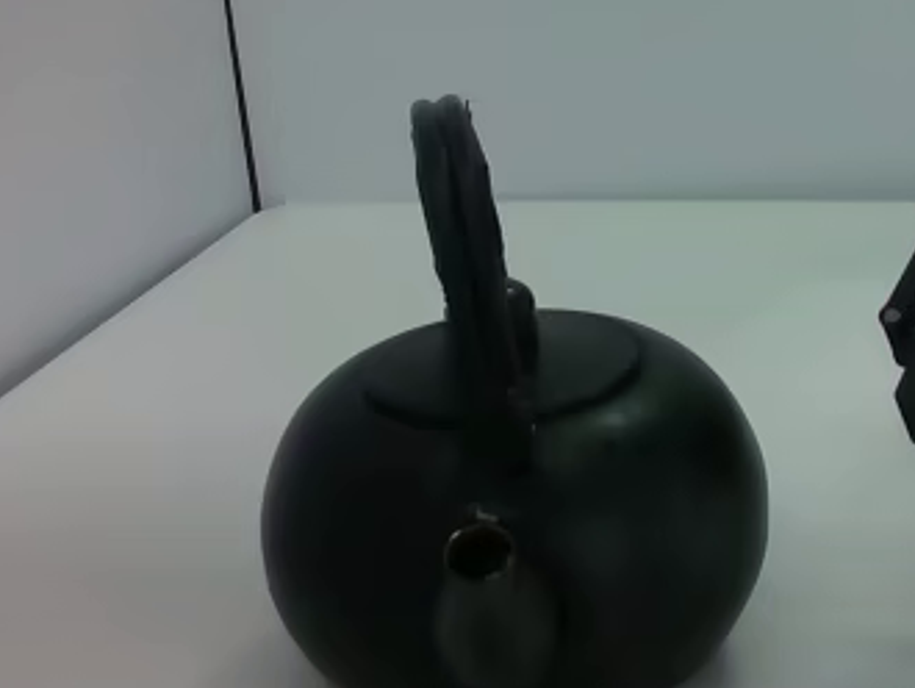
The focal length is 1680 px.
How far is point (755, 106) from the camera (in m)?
0.843
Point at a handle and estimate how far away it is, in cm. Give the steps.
Pixel: (489, 314)
Edges: (444, 98), (522, 461)
Size in the image = √((522 - 444)² + (461 - 98)²) = 371 px
Physical size ≈ 9.0 cm
Distance = focal length · physical size / size in the image = 1680 · 9.0 / 371 = 40.8 cm
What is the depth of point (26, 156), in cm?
69.8
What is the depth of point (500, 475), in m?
0.398
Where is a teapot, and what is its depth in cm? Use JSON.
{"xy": [514, 500], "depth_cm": 39.4}
